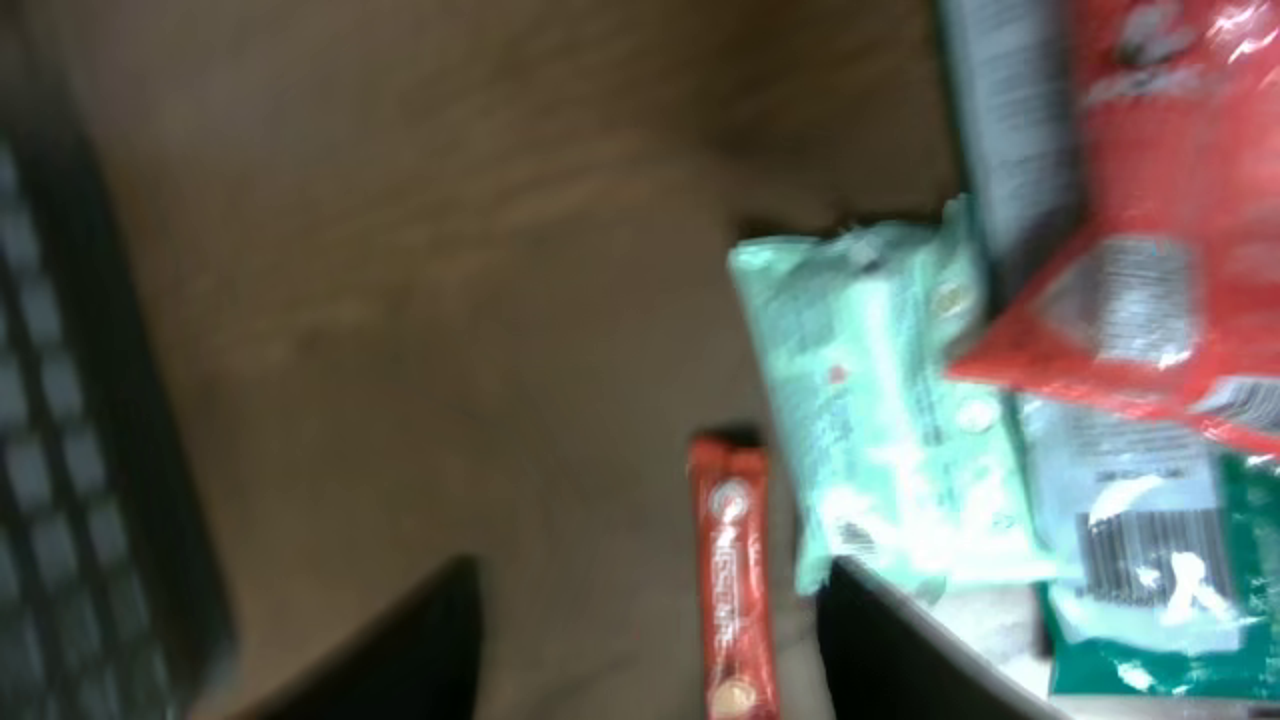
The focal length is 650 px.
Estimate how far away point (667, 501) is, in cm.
26.7
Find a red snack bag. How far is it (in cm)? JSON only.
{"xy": [727, 469], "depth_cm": 25.2}
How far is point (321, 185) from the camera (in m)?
0.31
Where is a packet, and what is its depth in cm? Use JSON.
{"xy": [865, 303], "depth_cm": 21.1}
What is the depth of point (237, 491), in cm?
34.8
